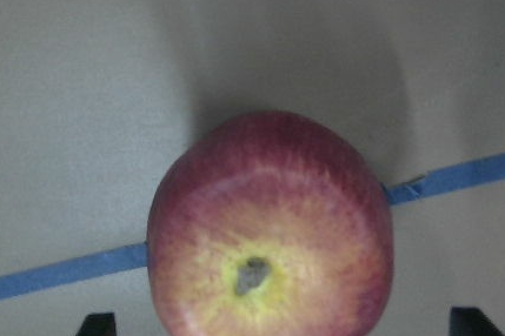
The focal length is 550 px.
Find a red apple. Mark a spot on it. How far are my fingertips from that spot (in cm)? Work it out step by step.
Where the fingertips would meet: at (279, 322), depth ~ 16.0 cm
Red apple: at (272, 240), depth ~ 14.3 cm
Forward = object depth - fingertip depth = 14.3 - 16.0 = -1.7 cm
Right of the fingertips ~ -0.3 cm
Down from the fingertips ~ -2.8 cm
Distance = sqrt(forward**2 + right**2 + down**2) = sqrt((-1.7)**2 + (-0.3)**2 + (-2.8)**2) = 3.3 cm
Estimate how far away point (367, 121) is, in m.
0.19
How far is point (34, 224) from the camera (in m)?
0.21
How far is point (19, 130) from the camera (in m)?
0.20
